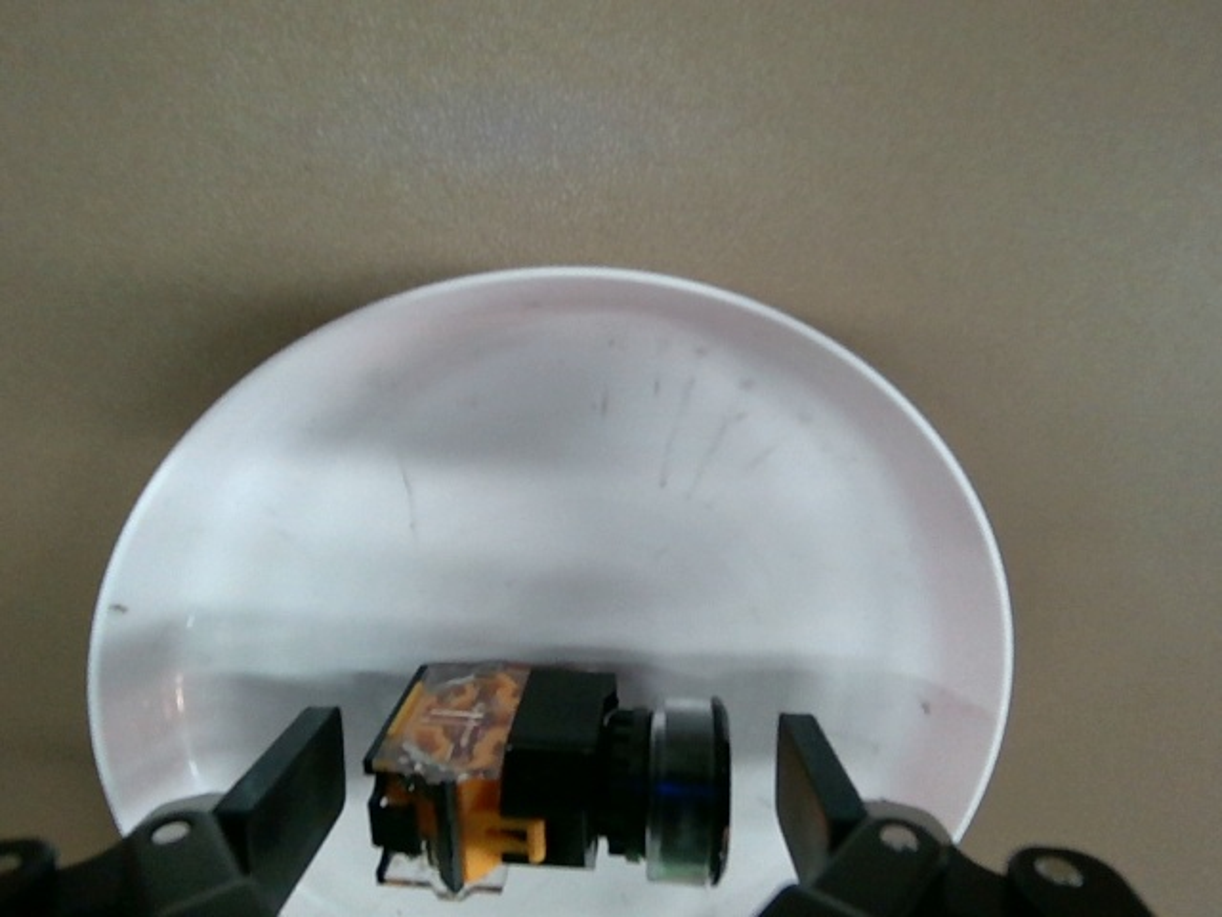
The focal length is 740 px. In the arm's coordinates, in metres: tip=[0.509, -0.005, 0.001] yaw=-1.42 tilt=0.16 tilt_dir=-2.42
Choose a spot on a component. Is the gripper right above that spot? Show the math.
Component: pixel (503, 763)
Spot straight below the gripper: (566, 730)
Gap right in the picture: about -0.012 m
Gap up in the picture: about 0.012 m, ignoring height (the point only appears below the landing spot because of the viewpoint)
Picture right, in the arm's axes = (cos(yaw), sin(yaw)) = (cos(-1.42), sin(-1.42)) = (0.150, -0.989)
Picture up, in the arm's axes = (-sin(yaw), cos(yaw)) = (0.989, 0.150)
Move = gap right * picture right + gap up * picture up = -0.012 * (0.150, -0.989) + 0.012 * (0.989, 0.150) = (0.010, 0.014) m
Target = tip + move = (0.509, -0.005) + (0.010, 0.014) = (0.519, 0.009) m
Length of the move = sqrt(0.010^2 + 0.014^2) = 0.017 m
Lined up (within 0.02 m)? 0.017 < 0.02, so yes
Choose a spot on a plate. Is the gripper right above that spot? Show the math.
Plate: pixel (631, 472)
Spot straight below the gripper: (566, 730)
Gap right in the picture: about 0.014 m
Gap up in the picture: about 0.059 m
Picture right, in the arm's axes = (cos(yaw), sin(yaw)) = (cos(-1.42), sin(-1.42)) = (0.150, -0.989)
Picture up, in the arm's axes = (-sin(yaw), cos(yaw)) = (0.989, 0.150)
Move = gap right * picture right + gap up * picture up = 0.014 * (0.150, -0.989) + 0.059 * (0.989, 0.150) = (0.060, -0.005) m
Target = tip + move = (0.509, -0.005) + (0.060, -0.005) = (0.569, -0.010) m
Length of the move = sqrt(0.060^2 + (-0.005)^2) = 0.060 m
Lined up (within 0.02 m)? 0.060 >= 0.02, so no
